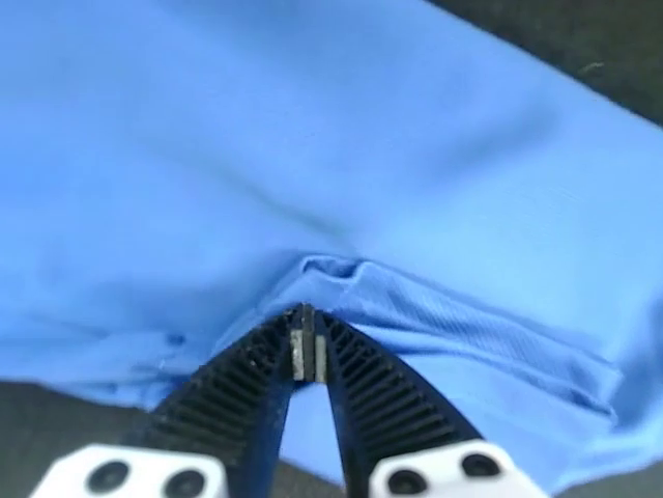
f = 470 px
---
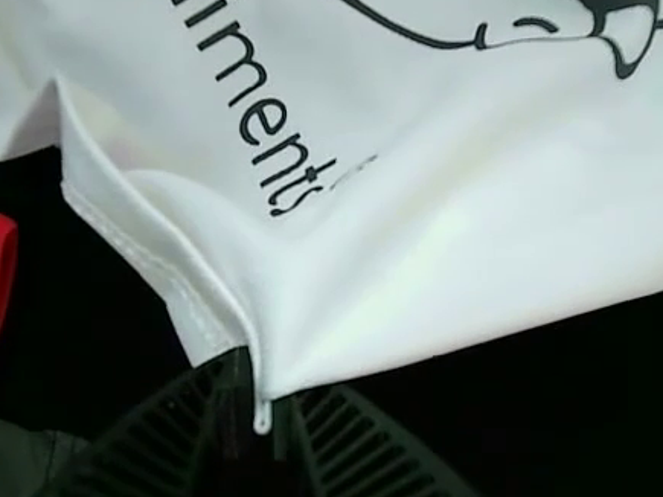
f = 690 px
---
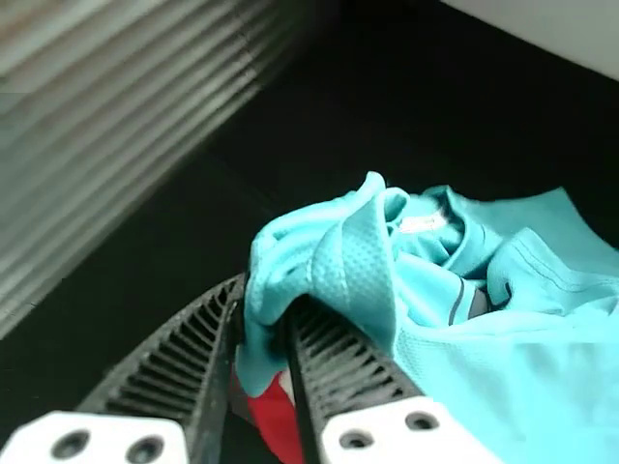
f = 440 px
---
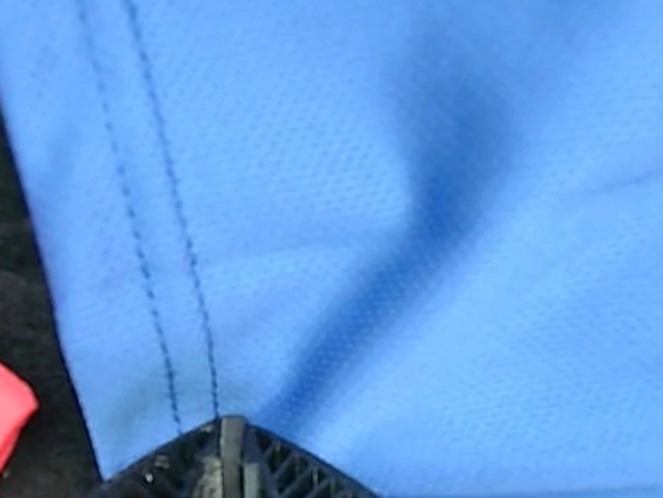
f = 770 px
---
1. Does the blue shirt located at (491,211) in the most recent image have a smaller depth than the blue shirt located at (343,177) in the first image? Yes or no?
yes
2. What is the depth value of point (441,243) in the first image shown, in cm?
approximately 13.6 cm
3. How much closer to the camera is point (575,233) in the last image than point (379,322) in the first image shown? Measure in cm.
2.6 cm
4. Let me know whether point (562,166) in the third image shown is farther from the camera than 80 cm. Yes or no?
no
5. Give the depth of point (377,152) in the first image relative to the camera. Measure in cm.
approximately 12.8 cm
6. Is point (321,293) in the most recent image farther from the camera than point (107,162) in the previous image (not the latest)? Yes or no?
no
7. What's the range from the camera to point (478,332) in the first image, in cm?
approximately 14.3 cm
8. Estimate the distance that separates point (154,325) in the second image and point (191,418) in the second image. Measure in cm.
approximately 13.7 cm
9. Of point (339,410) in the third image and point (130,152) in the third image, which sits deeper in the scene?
point (130,152) in the third image
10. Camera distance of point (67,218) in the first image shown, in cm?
approximately 13.2 cm
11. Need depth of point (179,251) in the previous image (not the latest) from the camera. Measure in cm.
approximately 44.7 cm
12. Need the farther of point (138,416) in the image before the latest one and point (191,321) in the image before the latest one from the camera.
point (191,321) in the image before the latest one
